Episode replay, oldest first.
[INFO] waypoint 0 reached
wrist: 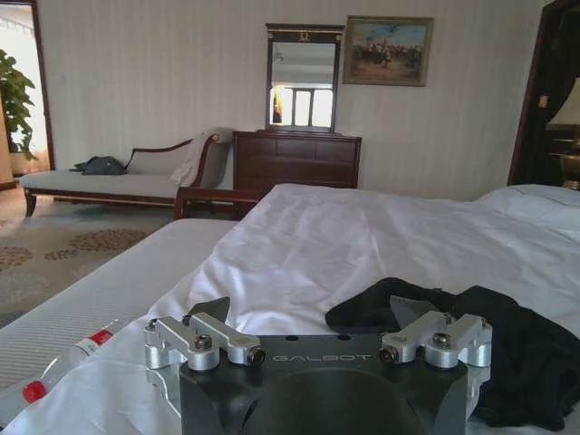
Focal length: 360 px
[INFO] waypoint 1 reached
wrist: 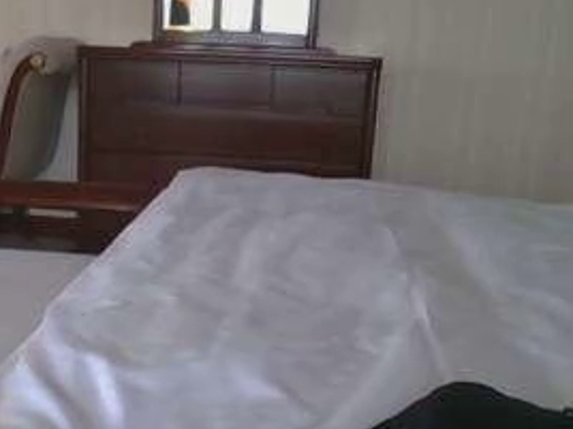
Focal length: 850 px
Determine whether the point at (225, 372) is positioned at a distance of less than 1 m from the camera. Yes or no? yes
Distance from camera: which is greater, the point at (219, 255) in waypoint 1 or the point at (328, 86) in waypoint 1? point at (328, 86) in waypoint 1
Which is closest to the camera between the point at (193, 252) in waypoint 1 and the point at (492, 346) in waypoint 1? point at (492, 346) in waypoint 1
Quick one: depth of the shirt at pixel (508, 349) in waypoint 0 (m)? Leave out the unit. 0.41
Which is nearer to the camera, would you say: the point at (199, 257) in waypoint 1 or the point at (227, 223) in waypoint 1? point at (199, 257) in waypoint 1
